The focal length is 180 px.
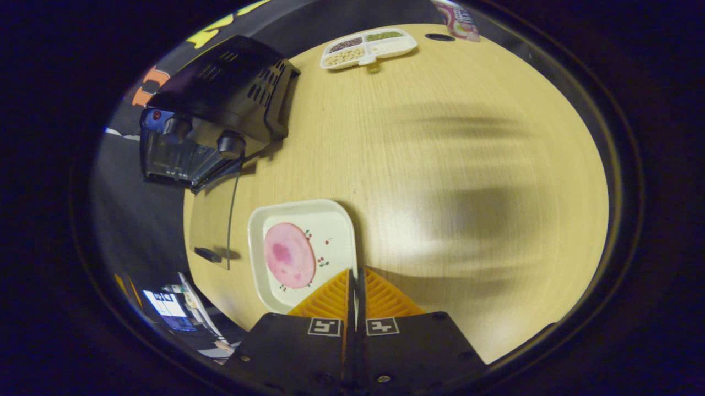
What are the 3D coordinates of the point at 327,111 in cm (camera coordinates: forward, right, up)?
(18.3, -3.2, 12.2)

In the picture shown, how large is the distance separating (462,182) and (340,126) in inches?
5.33

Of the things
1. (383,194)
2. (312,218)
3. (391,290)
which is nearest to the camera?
(391,290)

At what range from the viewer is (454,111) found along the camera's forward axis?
0.122 metres

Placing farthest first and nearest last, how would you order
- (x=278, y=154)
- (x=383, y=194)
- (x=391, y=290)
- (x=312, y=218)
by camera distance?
(x=278, y=154) → (x=312, y=218) → (x=383, y=194) → (x=391, y=290)

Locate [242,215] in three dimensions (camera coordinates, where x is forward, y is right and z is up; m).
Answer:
(0.231, -0.171, -0.024)

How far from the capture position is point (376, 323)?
0.066 metres

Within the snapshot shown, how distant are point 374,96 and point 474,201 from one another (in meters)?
0.154

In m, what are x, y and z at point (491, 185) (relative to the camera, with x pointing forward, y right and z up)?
(0.107, 0.108, 0.015)

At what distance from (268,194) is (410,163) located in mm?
172

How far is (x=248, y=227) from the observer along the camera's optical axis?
0.627 ft

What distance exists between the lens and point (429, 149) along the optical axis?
131 mm

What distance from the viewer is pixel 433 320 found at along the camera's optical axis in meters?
0.061

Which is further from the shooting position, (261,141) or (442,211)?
(261,141)

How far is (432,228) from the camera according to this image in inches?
4.91

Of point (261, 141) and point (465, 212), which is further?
point (261, 141)

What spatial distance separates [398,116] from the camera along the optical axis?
0.476 ft

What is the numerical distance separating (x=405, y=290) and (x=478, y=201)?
0.102 m

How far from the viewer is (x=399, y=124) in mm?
144

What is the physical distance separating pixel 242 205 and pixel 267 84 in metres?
0.208

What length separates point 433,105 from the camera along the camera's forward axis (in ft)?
0.428

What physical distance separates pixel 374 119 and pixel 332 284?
6.66 inches

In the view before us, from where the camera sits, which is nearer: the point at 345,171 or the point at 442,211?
the point at 442,211
